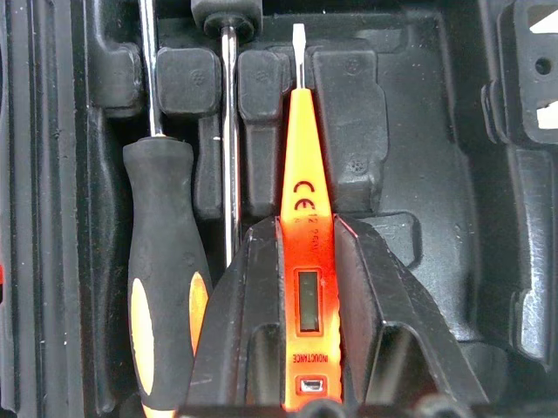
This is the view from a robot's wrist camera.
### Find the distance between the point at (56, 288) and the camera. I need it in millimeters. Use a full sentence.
From the viewpoint of this photo, the point at (56, 288) is 89 mm away.

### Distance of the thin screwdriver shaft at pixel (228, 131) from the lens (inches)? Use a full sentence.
In this image, the depth of the thin screwdriver shaft at pixel (228, 131) is roughly 4.0 in.

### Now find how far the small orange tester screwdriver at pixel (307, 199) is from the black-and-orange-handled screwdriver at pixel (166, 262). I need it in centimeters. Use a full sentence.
The distance of the black-and-orange-handled screwdriver at pixel (166, 262) from the small orange tester screwdriver at pixel (307, 199) is about 4.2 cm.

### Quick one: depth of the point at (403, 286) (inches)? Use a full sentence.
The depth of the point at (403, 286) is 2.7 in.

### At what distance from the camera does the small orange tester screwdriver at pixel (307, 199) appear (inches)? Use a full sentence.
Relative to the camera, the small orange tester screwdriver at pixel (307, 199) sits at a depth of 3.8 in.

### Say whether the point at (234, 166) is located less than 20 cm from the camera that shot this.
yes

